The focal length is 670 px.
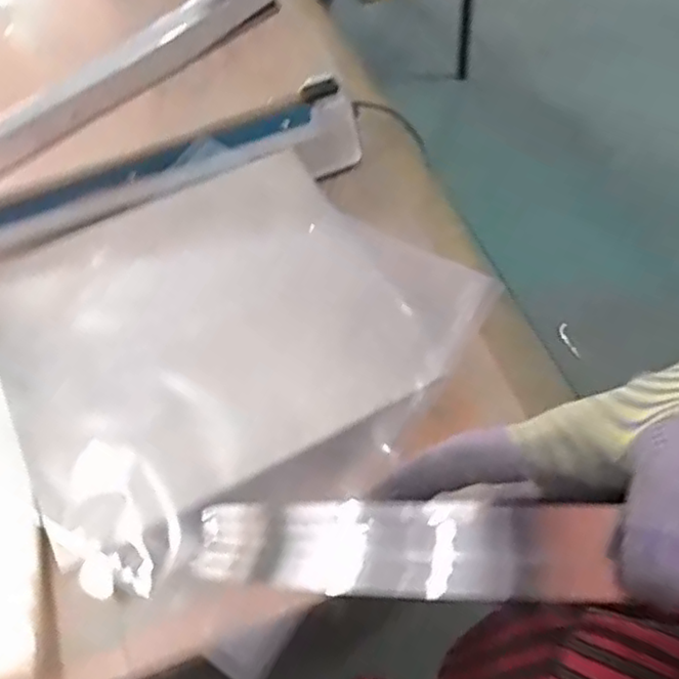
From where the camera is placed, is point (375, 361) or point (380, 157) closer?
point (375, 361)

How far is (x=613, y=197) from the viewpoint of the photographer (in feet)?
5.713

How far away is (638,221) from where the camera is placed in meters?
1.758

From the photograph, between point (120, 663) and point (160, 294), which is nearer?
point (120, 663)

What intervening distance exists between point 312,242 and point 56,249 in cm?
24.6

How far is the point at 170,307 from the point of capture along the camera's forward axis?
2.028 feet

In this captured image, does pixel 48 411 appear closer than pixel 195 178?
Yes

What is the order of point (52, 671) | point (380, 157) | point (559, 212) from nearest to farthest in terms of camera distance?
point (52, 671) < point (380, 157) < point (559, 212)

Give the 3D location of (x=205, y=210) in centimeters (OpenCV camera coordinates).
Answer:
(-13.3, -12.9, 65.1)

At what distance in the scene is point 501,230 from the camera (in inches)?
74.22

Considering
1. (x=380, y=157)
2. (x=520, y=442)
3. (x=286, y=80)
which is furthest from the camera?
(x=286, y=80)

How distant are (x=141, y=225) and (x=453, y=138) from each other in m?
1.269

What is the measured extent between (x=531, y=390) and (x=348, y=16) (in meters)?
1.586

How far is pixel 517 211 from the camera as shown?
1833 mm

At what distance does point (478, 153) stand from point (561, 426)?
160.2 cm

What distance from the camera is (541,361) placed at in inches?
26.89

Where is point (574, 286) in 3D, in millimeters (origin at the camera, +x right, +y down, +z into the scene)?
(645, -151, 1888)

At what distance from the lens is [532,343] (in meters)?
0.683

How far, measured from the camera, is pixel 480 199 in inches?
72.73

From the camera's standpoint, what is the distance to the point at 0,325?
1.907 ft

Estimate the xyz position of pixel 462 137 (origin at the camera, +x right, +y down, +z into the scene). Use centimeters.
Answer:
(31.7, -52.4, 172.6)

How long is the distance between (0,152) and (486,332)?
494mm

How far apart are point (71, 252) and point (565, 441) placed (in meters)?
0.514
